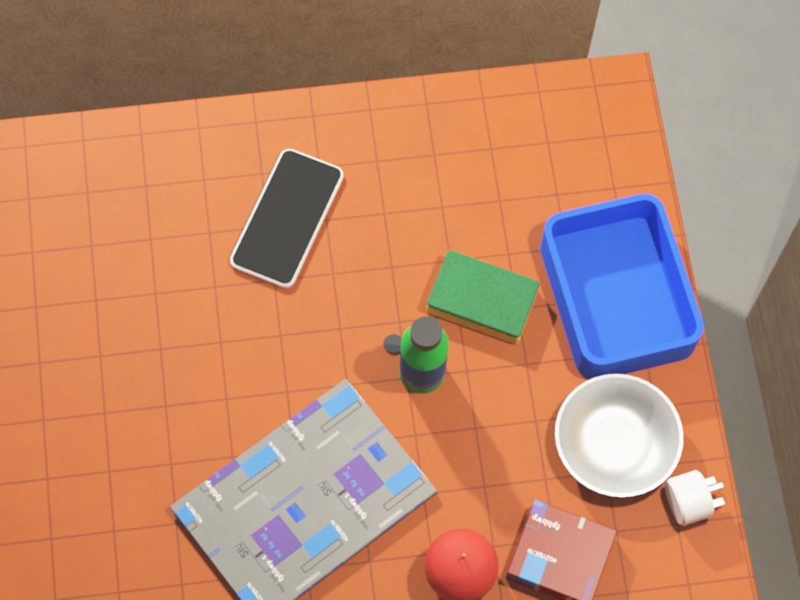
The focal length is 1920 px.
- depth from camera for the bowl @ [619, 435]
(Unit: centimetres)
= 188
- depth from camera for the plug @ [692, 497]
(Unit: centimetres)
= 182
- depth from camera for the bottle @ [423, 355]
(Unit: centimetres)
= 181
